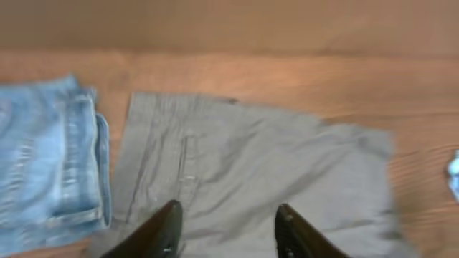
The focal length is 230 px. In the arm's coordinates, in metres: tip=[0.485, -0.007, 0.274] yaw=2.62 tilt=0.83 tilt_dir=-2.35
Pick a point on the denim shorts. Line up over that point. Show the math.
Denim shorts: at (54, 194)
Going straight down, the gripper lands at: (177, 209)
Error right in the picture ≈ -0.142 m
Error up in the picture ≈ 0.014 m
Picture right, in the arm's axes = (cos(yaw), sin(yaw)) = (cos(2.62), sin(2.62)) = (-0.867, 0.498)
Picture up, in the arm's axes = (-sin(yaw), cos(yaw)) = (-0.498, -0.867)
Move = error right × picture right + error up × picture up = -0.142 × (-0.867, 0.498) + 0.014 × (-0.498, -0.867) = (0.116, -0.083) m
New position = tip + move = (0.485, -0.007) + (0.116, -0.083) = (0.601, -0.090) m
Distance to move = √(0.116² + (-0.083)²) = 0.143 m
Already lined up (within 0.02 m)? 0.143 ≥ 0.02, so no
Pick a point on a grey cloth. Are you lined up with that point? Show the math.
Grey cloth: at (225, 155)
Going straight down, the gripper lands at: (177, 209)
Error right in the picture ≈ 0.074 m
Error up in the picture ≈ 0.091 m
Picture right, in the arm's axes = (cos(yaw), sin(yaw)) = (cos(2.62), sin(2.62)) = (-0.867, 0.498)
Picture up, in the arm's axes = (-sin(yaw), cos(yaw)) = (-0.498, -0.867)
Move = error right × picture right + error up × picture up = 0.074 × (-0.867, 0.498) + 0.091 × (-0.498, -0.867) = (-0.109, -0.042) m
New position = tip + move = (0.485, -0.007) + (-0.109, -0.042) = (0.376, -0.049) m
Distance to move = √((-0.109)² + (-0.042)²) = 0.117 m
Lined up (within 0.02 m)? 0.117 ≥ 0.02, so no
